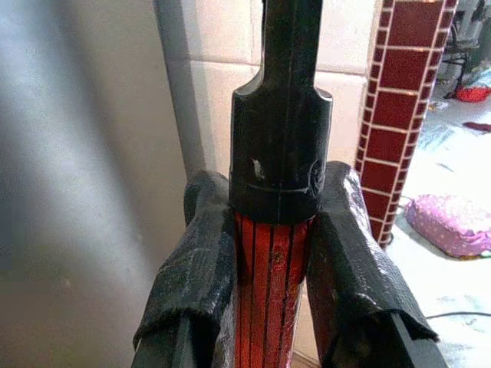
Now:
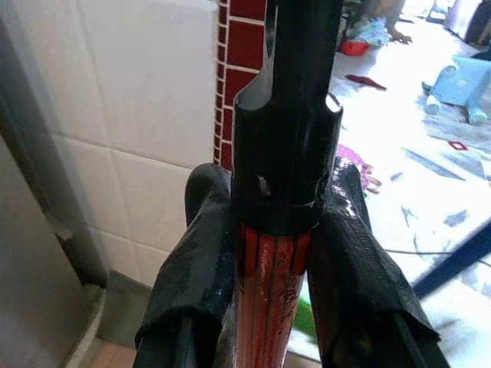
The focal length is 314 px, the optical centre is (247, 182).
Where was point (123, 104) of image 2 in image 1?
hidden
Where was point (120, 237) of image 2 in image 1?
hidden
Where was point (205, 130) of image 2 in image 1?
hidden
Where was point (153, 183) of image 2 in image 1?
hidden
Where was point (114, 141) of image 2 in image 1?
hidden
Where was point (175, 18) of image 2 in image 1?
[328, 89]
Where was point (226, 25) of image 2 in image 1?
[374, 94]
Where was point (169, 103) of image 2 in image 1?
hidden
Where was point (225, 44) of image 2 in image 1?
[370, 108]
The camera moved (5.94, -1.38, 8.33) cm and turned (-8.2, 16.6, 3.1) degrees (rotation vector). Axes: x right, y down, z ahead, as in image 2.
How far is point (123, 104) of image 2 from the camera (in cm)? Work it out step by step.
Same point in image 1: hidden, so can't triangulate
Estimated depth ≈ 45.4 cm
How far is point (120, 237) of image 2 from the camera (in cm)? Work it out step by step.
Same point in image 1: hidden, so can't triangulate
Estimated depth ≈ 68.5 cm
